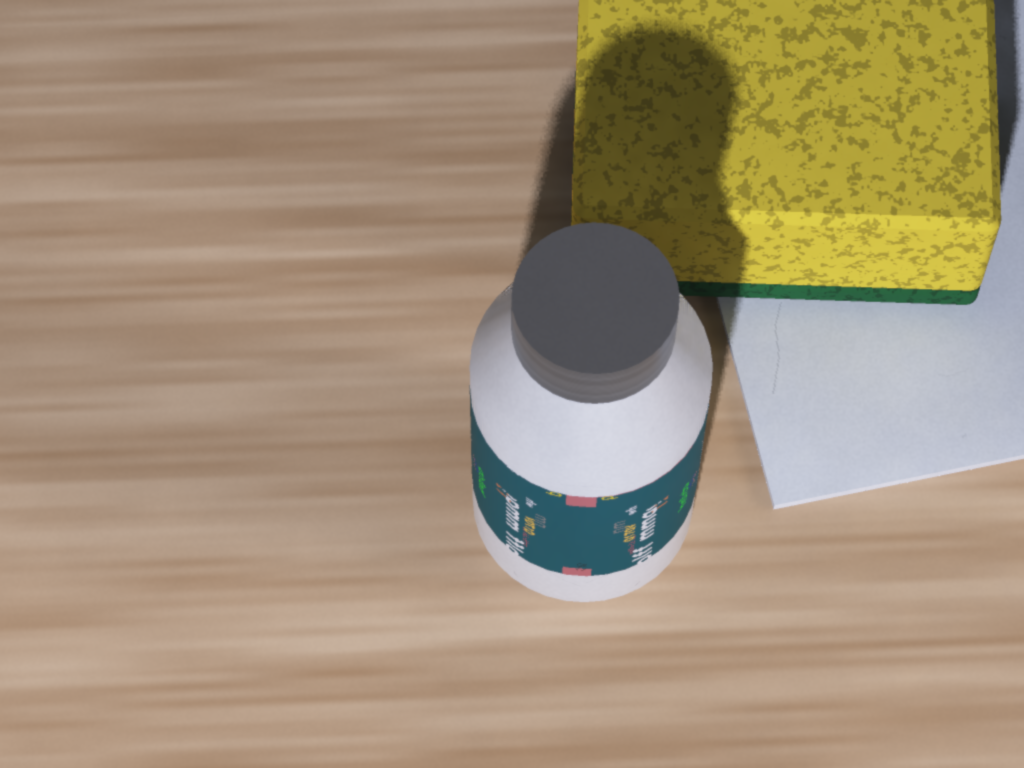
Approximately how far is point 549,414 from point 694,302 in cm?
10.3

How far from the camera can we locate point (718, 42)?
640mm

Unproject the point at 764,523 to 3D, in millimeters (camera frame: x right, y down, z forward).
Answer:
(52, 29, 638)

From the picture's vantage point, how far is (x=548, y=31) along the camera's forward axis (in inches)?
27.00

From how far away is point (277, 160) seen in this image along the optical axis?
672 mm

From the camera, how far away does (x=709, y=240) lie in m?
0.632

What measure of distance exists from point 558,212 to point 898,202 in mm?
80

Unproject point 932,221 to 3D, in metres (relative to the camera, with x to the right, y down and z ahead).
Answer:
(0.084, -0.033, 0.624)

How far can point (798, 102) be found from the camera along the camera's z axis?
63.4 cm

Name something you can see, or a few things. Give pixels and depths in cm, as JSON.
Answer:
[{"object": "bottle", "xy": [588, 415], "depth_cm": 56.2}]

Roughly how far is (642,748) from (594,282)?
0.364ft

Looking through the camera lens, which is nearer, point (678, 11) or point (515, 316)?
point (515, 316)

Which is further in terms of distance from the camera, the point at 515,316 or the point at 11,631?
the point at 11,631

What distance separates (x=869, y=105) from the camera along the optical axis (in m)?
0.634

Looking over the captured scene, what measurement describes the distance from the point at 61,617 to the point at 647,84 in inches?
6.34

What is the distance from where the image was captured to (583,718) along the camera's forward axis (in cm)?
62.0

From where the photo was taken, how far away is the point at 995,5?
2.252 feet
